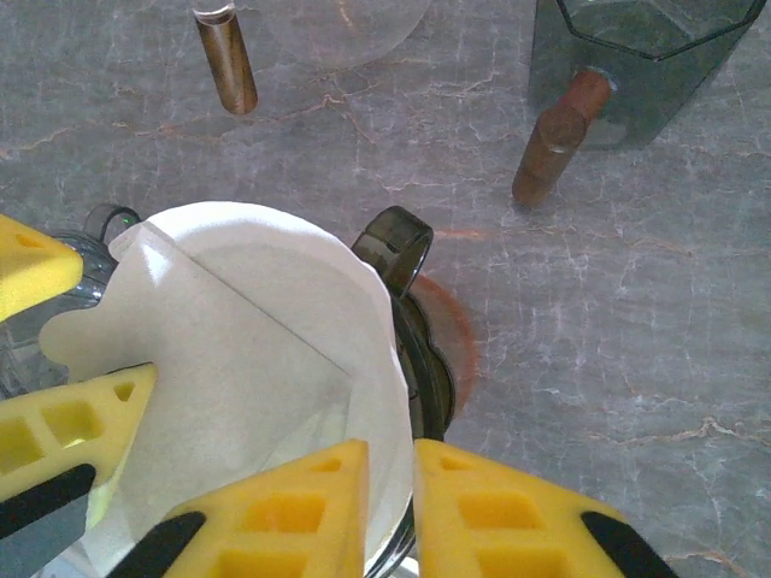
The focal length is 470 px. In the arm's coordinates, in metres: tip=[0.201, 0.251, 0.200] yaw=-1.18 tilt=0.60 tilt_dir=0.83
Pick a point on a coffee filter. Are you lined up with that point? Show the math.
Coffee filter: pixel (242, 349)
Where the gripper would land if lowered straight down: (481, 372)
Offset right in the picture ≈ -0.062 m
Offset up in the picture ≈ 0.019 m
Picture right, in the arm's axes = (cos(yaw), sin(yaw)) = (cos(-1.18), sin(-1.18)) = (0.381, -0.925)
Picture up, in the arm's axes = (-sin(yaw), cos(yaw)) = (0.925, 0.381)
Move = offset right × picture right + offset up × picture up = -0.062 × (0.381, -0.925) + 0.019 × (0.925, 0.381) = (-0.006, 0.065) m
Goal = tip + move = (0.201, 0.251) + (-0.006, 0.065) = (0.195, 0.316) m
Length of the move = √((-0.006)² + 0.065²) = 0.065 m
Lined up (within 0.02 m)? 0.065 ≥ 0.02, so no
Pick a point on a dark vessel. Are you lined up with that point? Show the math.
Dark vessel: pixel (554, 137)
Where the gripper would land if lowered straight down: (481, 372)
Offset right in the picture ≈ 0.038 m
Offset up in the picture ≈ 0.098 m
Picture right, in the arm's axes = (cos(yaw), sin(yaw)) = (cos(-1.18), sin(-1.18)) = (0.381, -0.925)
Picture up, in the arm's axes = (-sin(yaw), cos(yaw)) = (0.925, 0.381)
Move = offset right × picture right + offset up × picture up = 0.038 × (0.381, -0.925) + 0.098 × (0.925, 0.381) = (0.105, 0.002) m
Goal = tip + move = (0.201, 0.251) + (0.105, 0.002) = (0.306, 0.253) m
Length of the move = √(0.105² + 0.002²) = 0.105 m
Lined up (within 0.02 m)? 0.105 ≥ 0.02, so no
